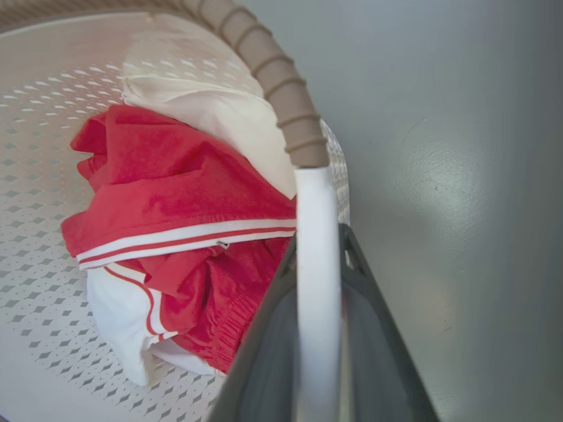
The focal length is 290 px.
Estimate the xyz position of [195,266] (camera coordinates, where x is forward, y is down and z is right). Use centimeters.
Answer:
(17.8, 3.3, -5.1)

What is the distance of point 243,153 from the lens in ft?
0.584

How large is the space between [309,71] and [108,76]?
135 millimetres

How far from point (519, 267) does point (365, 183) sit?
0.121m

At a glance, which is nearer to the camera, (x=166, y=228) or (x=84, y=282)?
(x=166, y=228)

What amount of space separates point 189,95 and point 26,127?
0.455ft

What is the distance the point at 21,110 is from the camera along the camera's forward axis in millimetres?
209

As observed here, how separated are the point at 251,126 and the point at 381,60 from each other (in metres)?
0.106

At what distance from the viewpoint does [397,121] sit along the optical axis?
0.644 feet

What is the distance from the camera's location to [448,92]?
0.182 m

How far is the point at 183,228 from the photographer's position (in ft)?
0.542

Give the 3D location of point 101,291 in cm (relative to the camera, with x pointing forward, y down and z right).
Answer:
(21.4, 5.7, -12.6)

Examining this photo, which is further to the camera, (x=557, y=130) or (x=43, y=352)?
(x=43, y=352)

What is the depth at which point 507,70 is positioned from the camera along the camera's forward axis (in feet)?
0.549

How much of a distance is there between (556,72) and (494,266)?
0.131 m

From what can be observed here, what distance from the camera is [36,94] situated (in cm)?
20.2

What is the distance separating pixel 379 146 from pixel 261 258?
0.378 ft

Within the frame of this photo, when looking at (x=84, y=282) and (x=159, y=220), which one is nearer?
(x=159, y=220)

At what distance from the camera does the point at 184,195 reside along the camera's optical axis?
0.170 meters

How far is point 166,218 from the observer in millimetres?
166

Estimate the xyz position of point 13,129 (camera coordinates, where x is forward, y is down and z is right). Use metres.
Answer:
(0.217, -0.058, -0.191)
